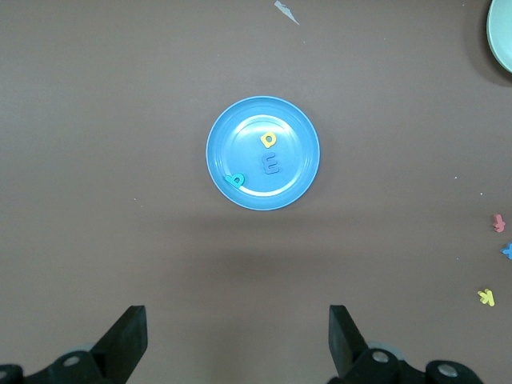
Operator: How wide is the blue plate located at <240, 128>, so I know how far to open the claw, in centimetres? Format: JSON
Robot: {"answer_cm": 19.9}
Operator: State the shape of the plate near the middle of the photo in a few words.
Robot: Round, like a circle
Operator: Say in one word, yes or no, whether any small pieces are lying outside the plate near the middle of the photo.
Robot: Yes
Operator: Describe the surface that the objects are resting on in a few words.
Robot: A smooth, plain grayish-brown surface
